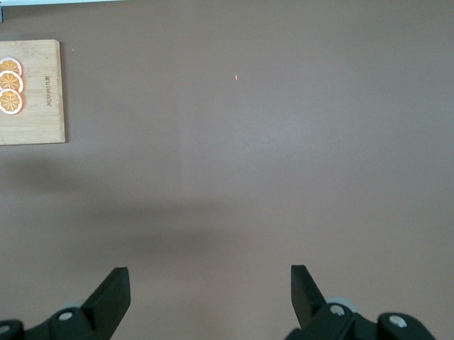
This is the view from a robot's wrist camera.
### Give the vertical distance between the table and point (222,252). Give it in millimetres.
0

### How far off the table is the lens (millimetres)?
653

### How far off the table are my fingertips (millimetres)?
493

